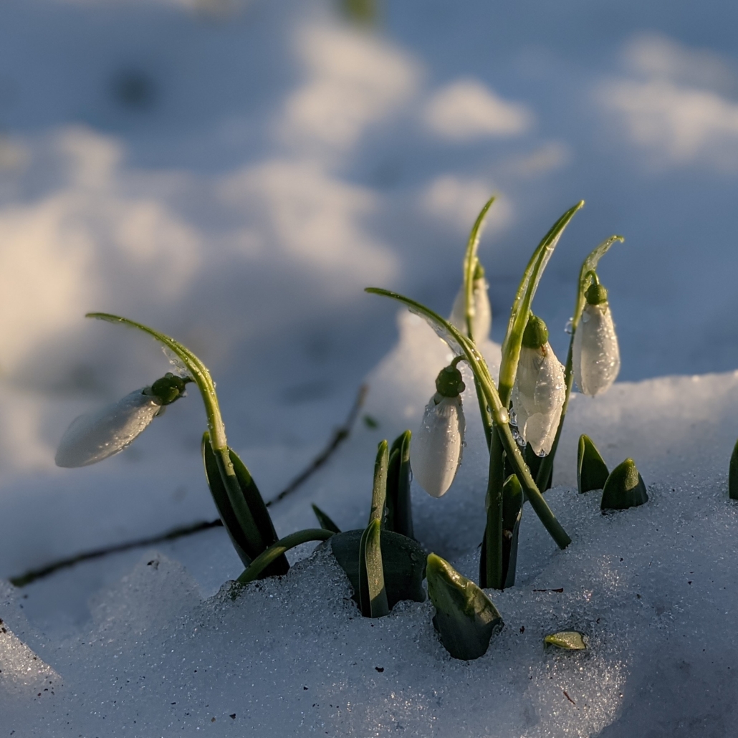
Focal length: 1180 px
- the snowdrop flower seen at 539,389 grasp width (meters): 0.008
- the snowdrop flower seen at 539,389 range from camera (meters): 0.193
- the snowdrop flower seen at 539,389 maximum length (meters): 0.023
